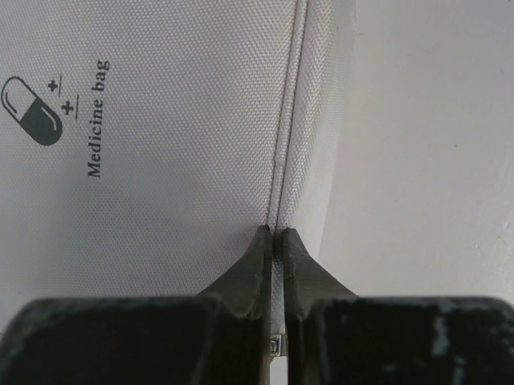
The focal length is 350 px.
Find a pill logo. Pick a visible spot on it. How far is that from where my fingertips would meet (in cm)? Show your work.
Where the fingertips would meet: at (278, 235), depth ~ 14.9 cm
Pill logo: at (29, 110), depth ~ 17.0 cm
Ahead = object depth - fingertip depth = 17.0 - 14.9 = 2.1 cm
Right of the fingertips ~ -12.4 cm
Down from the fingertips ~ -6.0 cm
Distance = sqrt(ahead**2 + right**2 + down**2) = sqrt(2.1**2 + (-12.4)**2 + (-6.0)**2) = 13.9 cm
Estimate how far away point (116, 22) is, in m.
0.153
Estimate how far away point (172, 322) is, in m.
0.033
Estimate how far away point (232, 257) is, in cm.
15.7
